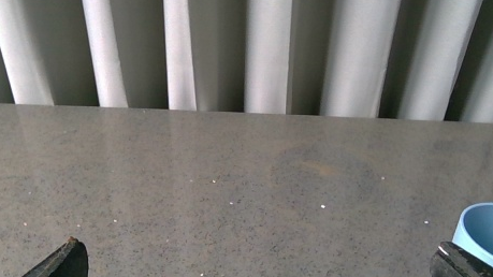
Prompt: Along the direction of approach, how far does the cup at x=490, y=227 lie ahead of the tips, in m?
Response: Around 0.197m

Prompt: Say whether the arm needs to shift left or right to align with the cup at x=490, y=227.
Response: Right

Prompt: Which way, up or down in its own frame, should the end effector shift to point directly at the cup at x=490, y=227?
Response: Down

